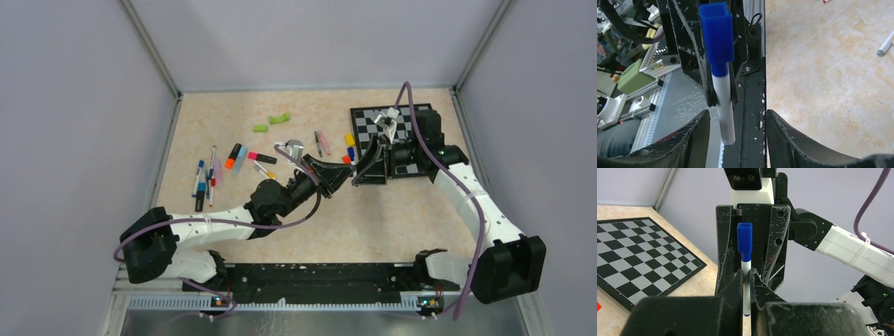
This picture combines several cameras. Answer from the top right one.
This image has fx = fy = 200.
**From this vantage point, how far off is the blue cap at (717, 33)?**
Approximately 81 millimetres.

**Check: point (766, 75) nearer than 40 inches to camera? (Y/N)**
Y.

